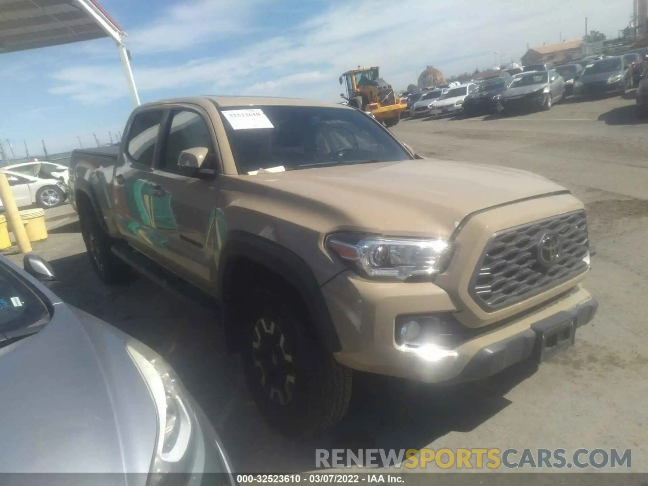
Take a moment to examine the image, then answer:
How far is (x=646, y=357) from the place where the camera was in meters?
3.41

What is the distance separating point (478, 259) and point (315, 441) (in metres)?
1.43

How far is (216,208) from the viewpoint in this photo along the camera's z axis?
3.25 m

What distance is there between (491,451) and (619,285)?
2601mm

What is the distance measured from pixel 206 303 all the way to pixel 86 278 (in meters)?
3.64

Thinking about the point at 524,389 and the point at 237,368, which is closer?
the point at 524,389

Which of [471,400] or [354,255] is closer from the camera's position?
[354,255]

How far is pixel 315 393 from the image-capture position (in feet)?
8.53

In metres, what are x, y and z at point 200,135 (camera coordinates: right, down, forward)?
(-0.89, -0.77, 3.69)

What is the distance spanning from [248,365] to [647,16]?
268ft

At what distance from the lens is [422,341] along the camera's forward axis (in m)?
2.36

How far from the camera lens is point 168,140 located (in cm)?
416

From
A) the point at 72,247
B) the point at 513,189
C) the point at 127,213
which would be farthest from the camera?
the point at 72,247

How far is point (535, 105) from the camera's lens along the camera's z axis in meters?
20.0

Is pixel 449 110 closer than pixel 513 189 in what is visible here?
No

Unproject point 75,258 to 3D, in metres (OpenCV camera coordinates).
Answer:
(-3.70, 0.23, 7.65)

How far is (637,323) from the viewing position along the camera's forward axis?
12.7ft

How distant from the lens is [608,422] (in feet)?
9.29

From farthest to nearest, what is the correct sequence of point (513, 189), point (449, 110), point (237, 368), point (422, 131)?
point (449, 110), point (422, 131), point (237, 368), point (513, 189)

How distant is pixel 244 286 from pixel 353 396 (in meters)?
1.05

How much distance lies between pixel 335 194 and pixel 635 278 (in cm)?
341

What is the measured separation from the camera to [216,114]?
140 inches

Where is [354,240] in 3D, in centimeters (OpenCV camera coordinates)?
(14, -1, 237)
